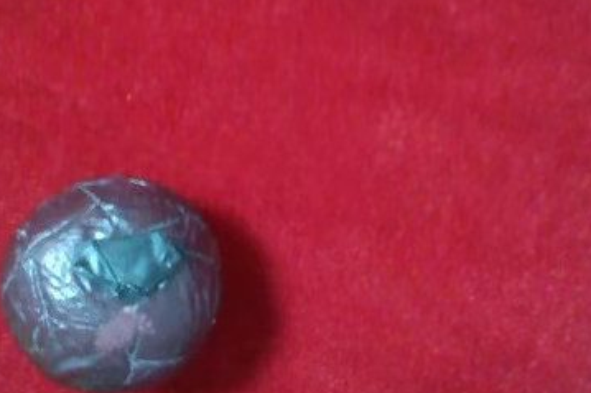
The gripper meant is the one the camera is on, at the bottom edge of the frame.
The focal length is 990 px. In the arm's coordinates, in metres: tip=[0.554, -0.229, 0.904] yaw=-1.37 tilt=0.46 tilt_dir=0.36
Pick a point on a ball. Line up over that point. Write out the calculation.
Ball: pixel (111, 283)
Where the gripper would land: (314, 256)
Error right in the picture ≈ -0.051 m
Error up in the picture ≈ -0.003 m
Picture right, in the arm's axes = (cos(yaw), sin(yaw)) = (cos(-1.37), sin(-1.37)) = (0.199, -0.980)
Picture up, in the arm's axes = (-sin(yaw), cos(yaw)) = (0.980, 0.199)
Move = error right × picture right + error up × picture up = -0.051 × (0.199, -0.980) + (-0.003) × (0.980, 0.199) = (-0.013, 0.049) m
Goal = tip + move = (0.554, -0.229) + (-0.013, 0.049) = (0.541, -0.180) m
Length of the move = √((-0.013)² + 0.049²) = 0.051 m
Lined up already (within 0.02 m)? 0.051 ≥ 0.02, so no
